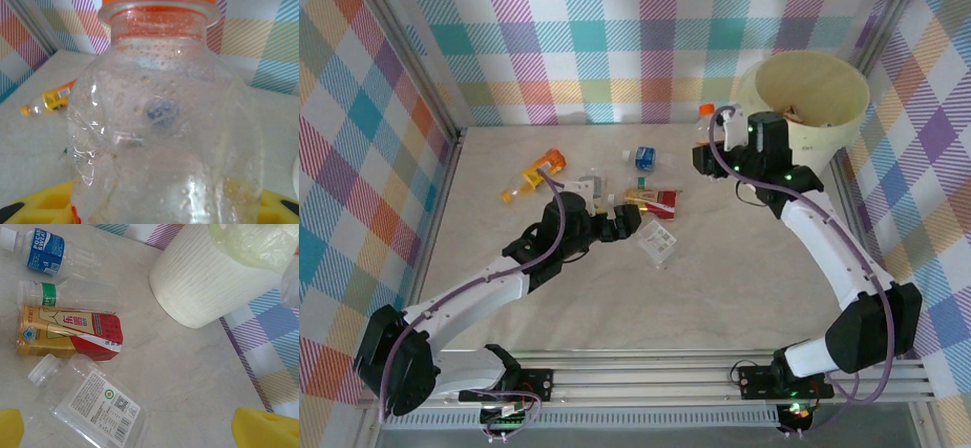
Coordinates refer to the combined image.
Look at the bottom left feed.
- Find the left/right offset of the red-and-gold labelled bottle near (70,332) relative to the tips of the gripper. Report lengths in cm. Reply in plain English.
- To line the gripper up with the red-and-gold labelled bottle near (70,332), it needs to move 7.0 centimetres left.
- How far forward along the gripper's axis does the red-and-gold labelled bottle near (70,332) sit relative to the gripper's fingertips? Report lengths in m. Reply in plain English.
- Only counting the approach direction, the red-and-gold labelled bottle near (70,332) is forward of the fingertip plane by 0.174 metres.
